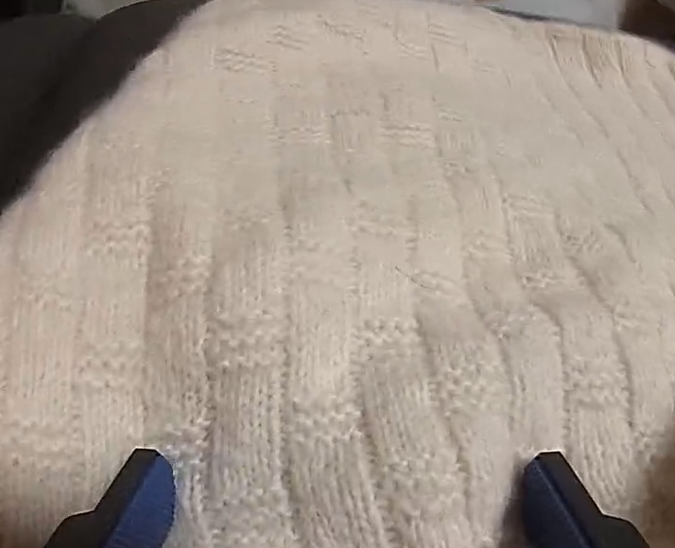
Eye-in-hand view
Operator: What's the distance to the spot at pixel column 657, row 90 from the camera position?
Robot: Around 10.5 in
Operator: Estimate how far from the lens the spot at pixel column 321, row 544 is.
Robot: Around 3.9 in
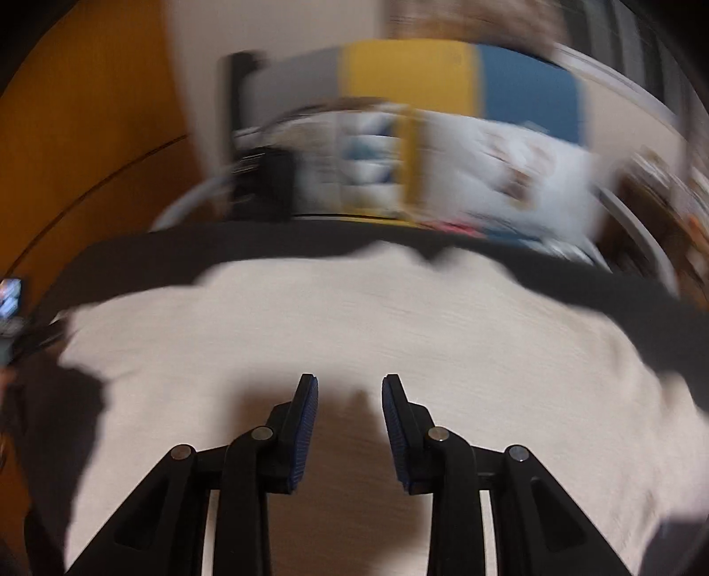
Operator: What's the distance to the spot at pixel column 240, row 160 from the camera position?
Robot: Around 26.2 in
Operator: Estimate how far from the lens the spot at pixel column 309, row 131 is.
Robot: Around 24.5 in
